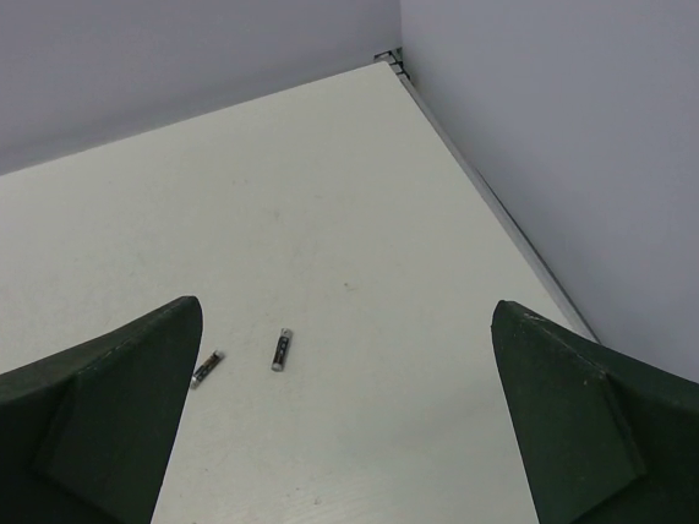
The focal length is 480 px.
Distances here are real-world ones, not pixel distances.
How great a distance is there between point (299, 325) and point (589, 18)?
360 mm

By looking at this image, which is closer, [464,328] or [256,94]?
[464,328]

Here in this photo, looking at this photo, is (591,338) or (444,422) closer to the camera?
(444,422)

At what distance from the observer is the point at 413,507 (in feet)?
1.235

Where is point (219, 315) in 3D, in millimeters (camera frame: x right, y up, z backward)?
(-134, -55, -500)

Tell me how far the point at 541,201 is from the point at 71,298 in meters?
0.524

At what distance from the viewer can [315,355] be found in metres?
0.460

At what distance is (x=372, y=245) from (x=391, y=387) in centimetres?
16.0

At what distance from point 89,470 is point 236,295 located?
16.90 inches

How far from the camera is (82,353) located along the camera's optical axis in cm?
9.7

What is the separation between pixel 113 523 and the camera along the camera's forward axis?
9.8 centimetres

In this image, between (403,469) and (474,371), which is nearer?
(403,469)

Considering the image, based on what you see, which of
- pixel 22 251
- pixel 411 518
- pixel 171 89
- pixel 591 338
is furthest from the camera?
pixel 171 89

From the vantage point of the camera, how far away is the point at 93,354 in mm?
96

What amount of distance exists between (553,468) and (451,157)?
0.521 metres

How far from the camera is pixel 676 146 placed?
310 mm

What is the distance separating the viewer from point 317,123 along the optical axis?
2.164 ft

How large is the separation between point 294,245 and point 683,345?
372mm

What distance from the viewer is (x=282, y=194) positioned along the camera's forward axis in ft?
1.938

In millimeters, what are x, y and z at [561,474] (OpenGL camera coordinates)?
(44, -44, -101)

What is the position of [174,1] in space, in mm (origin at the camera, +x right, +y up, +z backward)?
(-231, 343, -623)

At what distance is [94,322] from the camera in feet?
1.688

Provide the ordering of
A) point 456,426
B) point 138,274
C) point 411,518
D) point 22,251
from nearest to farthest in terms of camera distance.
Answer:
point 411,518 < point 456,426 < point 138,274 < point 22,251
